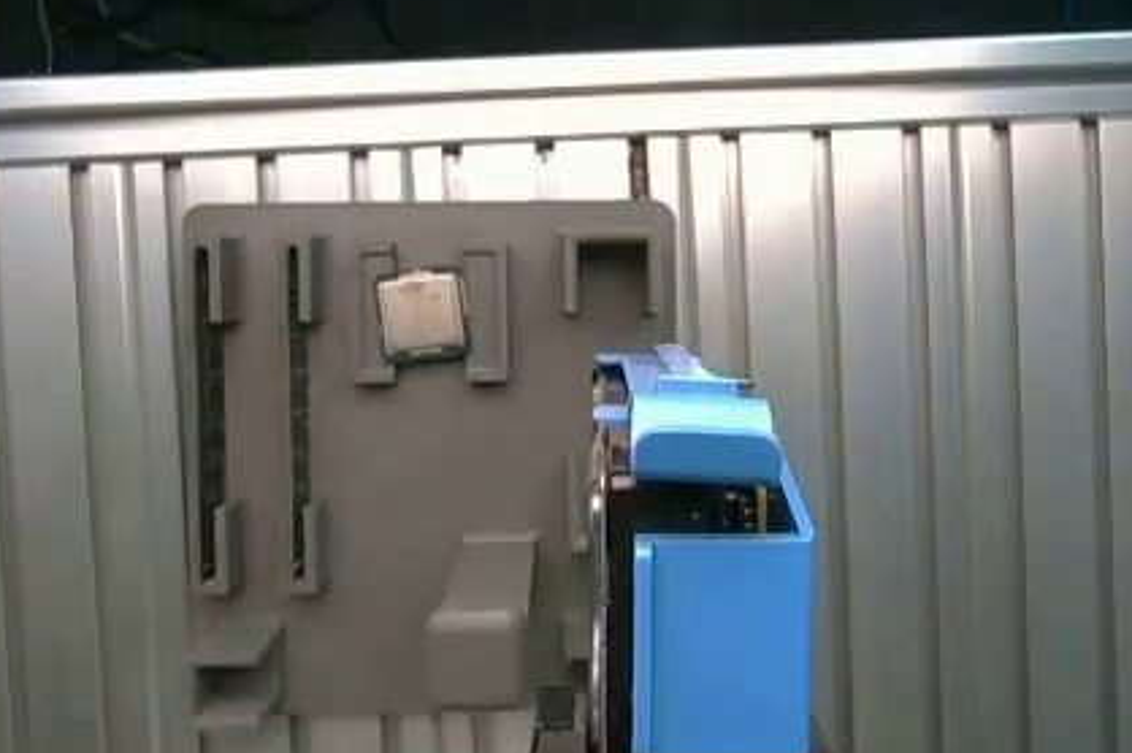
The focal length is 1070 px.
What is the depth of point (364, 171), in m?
0.461
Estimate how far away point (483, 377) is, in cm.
44.3
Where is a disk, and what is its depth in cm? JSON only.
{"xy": [702, 578], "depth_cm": 11.2}
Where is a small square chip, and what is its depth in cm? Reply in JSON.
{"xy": [421, 318], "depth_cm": 44.1}
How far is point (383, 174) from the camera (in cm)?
45.8
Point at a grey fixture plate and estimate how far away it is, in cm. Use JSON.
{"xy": [331, 602], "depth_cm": 45.5}
